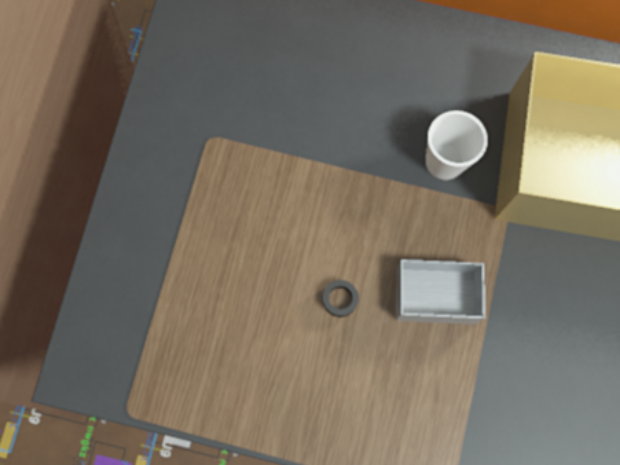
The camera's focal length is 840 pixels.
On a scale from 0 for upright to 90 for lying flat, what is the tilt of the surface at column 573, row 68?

0°.

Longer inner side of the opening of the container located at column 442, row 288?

10cm.

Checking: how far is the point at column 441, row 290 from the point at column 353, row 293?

12cm.

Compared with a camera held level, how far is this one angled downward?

74°.

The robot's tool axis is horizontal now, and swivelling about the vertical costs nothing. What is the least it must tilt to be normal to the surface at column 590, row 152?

90°.

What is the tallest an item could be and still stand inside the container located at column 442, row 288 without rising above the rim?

5cm.

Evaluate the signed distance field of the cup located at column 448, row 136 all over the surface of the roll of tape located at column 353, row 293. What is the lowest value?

20cm.

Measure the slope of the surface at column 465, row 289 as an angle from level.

0°.

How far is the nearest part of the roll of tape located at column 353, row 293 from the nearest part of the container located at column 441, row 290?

5cm.

